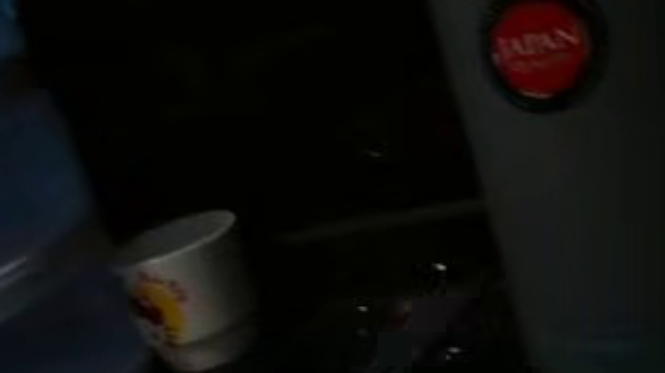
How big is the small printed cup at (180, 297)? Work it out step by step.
True size ≈ 7.4 cm
Edges: (134, 313), (248, 275)
Apparent size = √((248 - 134)² + (313 - 275)²) = 120 px
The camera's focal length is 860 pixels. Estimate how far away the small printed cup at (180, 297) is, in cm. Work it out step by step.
Distance from the camera = focal length × true size / apparent size = 860 × 7.4 / 120 = 53.0 cm
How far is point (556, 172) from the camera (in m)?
0.326
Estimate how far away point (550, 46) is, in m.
0.301
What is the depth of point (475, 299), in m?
0.499
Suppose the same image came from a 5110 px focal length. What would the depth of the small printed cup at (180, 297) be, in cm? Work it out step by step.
Distance from the camera = focal length × true size / apparent size = 5110 × 7.4 / 120 = 315.1 cm
